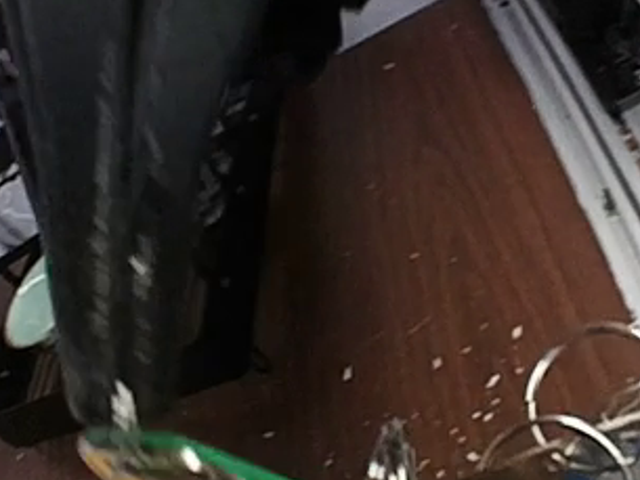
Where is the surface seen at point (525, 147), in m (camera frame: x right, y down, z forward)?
(0.147, -0.066, 0.487)

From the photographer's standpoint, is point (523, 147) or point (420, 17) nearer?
point (523, 147)

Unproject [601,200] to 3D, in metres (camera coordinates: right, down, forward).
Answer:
(0.179, -0.024, 0.424)

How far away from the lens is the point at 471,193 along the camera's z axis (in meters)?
0.493

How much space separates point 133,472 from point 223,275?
405mm

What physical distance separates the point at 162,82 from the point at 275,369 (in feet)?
1.405

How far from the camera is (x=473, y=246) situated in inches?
18.22

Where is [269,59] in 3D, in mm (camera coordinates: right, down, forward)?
(-11, -38, 145)

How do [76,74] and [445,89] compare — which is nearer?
[76,74]

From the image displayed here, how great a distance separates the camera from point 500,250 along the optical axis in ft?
1.473

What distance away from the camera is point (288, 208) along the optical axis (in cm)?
59.9

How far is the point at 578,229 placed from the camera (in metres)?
0.422

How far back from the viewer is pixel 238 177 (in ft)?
1.875

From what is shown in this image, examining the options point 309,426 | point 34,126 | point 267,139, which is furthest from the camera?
point 267,139

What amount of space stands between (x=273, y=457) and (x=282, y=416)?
31mm

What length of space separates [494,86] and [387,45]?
0.158 meters

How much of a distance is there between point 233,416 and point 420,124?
0.899ft

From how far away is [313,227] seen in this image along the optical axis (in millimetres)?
564

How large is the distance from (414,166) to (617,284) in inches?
8.08

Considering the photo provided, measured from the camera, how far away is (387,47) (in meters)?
0.665

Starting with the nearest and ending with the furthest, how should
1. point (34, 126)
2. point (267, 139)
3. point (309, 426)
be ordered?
point (34, 126) < point (309, 426) < point (267, 139)

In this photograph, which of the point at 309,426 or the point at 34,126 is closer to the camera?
the point at 34,126

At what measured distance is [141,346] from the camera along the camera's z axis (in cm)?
8.8
